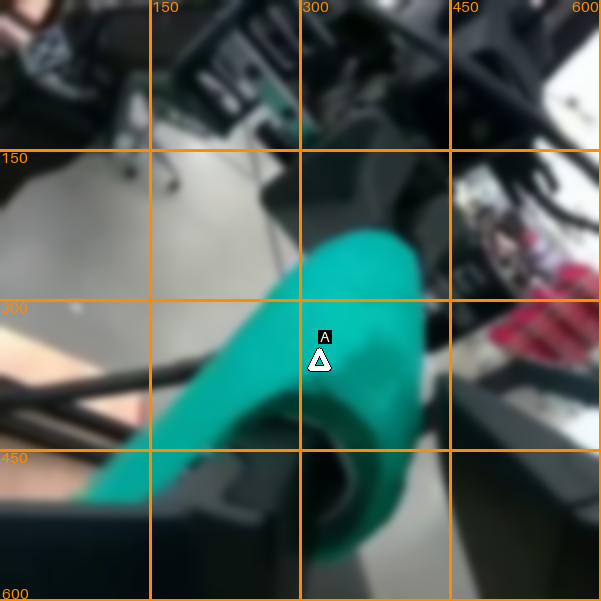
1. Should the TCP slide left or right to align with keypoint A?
left
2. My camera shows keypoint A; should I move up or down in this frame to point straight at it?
up
